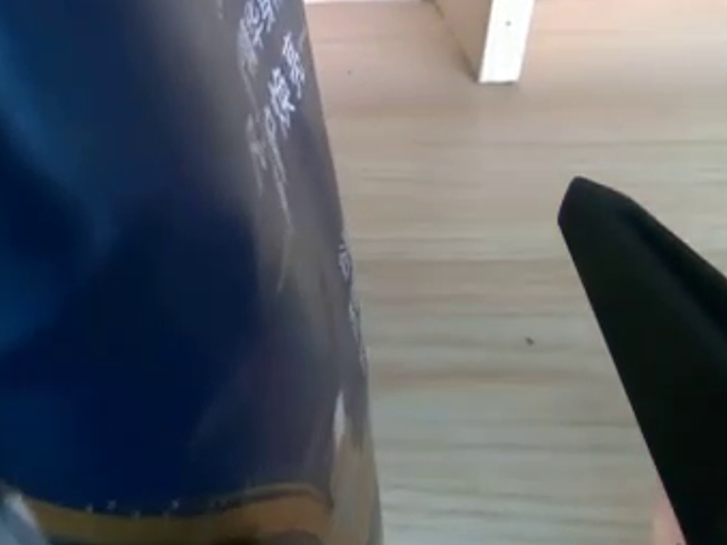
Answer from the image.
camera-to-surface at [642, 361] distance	0.107 m.
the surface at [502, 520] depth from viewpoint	0.178 m.
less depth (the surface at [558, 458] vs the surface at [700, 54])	The surface at [558, 458].
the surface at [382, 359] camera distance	0.213 m.
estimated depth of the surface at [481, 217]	0.262 m.
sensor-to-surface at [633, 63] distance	0.346 m.
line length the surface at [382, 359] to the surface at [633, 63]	0.218 m.
